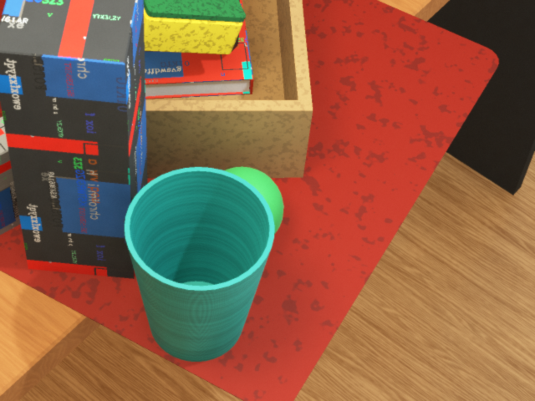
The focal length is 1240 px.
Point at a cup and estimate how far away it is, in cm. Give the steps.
Pixel: (198, 249)
Opposite edges: (137, 280), (272, 243)
Apparent span = √((272 − 137)² + (280 − 243)²) = 140 px
Real span ≈ 8.3 cm
Distance = focal length × real span ÷ apparent span = 1240 × 8.3 ÷ 140 = 73.5 cm
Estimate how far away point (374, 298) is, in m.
1.61
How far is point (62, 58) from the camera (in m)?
0.66
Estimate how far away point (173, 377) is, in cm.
152.4
